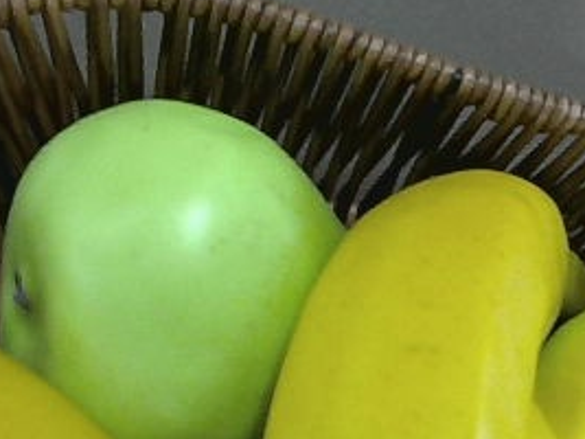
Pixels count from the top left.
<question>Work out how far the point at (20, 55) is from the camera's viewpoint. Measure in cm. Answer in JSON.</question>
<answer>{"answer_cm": 20}</answer>
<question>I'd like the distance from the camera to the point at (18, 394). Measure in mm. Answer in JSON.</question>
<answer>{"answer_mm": 164}</answer>
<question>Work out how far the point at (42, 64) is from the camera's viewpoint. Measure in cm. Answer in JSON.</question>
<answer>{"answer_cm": 20}</answer>
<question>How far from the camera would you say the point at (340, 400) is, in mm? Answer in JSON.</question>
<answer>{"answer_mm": 152}</answer>
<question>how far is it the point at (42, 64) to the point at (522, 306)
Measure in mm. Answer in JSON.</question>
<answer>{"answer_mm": 106}</answer>
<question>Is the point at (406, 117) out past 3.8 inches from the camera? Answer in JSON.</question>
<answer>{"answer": true}</answer>
